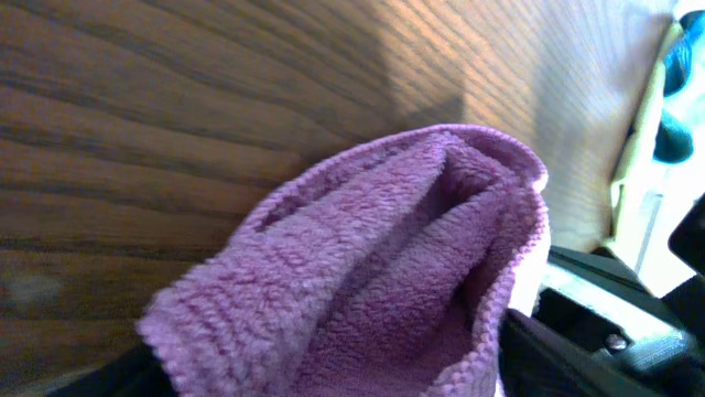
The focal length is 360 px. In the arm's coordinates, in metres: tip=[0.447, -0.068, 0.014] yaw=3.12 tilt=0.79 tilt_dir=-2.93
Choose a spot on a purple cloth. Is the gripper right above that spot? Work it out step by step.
Purple cloth: at (346, 302)
Going straight down, the gripper lands at: (339, 317)
Error right in the picture ≈ 0.004 m
Error up in the picture ≈ 0.002 m
Picture right, in the arm's axes = (cos(yaw), sin(yaw)) = (cos(3.12), sin(3.12)) = (-1.000, 0.022)
Picture up, in the arm's axes = (-sin(yaw), cos(yaw)) = (-0.022, -1.000)
Move = error right × picture right + error up × picture up = 0.004 × (-1.000, 0.022) + 0.002 × (-0.022, -1.000) = (-0.004, -0.002) m
Goal = tip + move = (0.447, -0.068) + (-0.004, -0.002) = (0.443, -0.070) m
Distance to move = √((-0.004)² + (-0.002)²) = 0.004 m
Lined up (within 0.02 m)? 0.004 < 0.02, so yes
